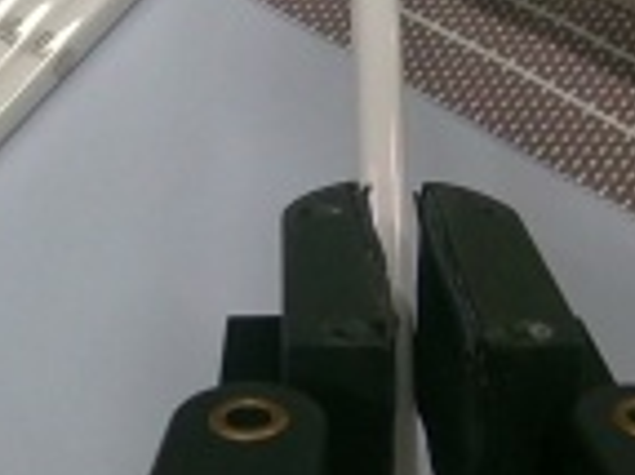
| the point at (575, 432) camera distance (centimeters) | 6.9 |
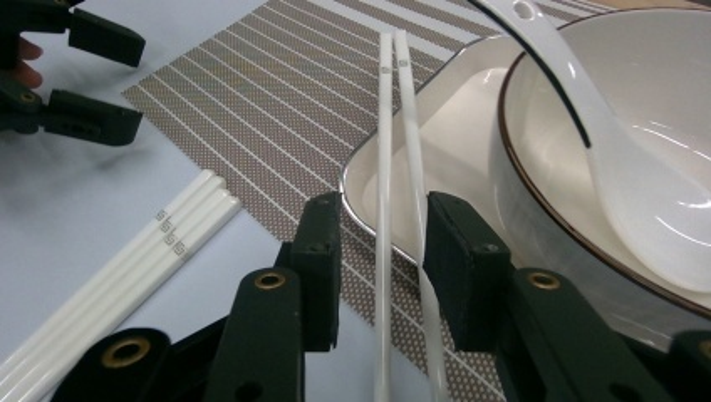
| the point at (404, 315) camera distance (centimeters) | 14.7 |
